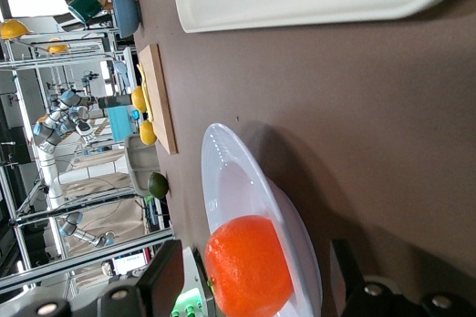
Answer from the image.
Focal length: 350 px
Is the orange less than 0.08 m from where the fingers end? Answer yes or no.
Yes

Robot, how far forward along the approach axis is the plate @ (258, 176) from your fingertips, in meters? Tell me briefly.
The plate: 0.032 m.

How much up-down offset separates the plate from the TCP's approach line in the tool frame, in meters? Tell me briefly.
0.028 m up relative to the gripper axis.

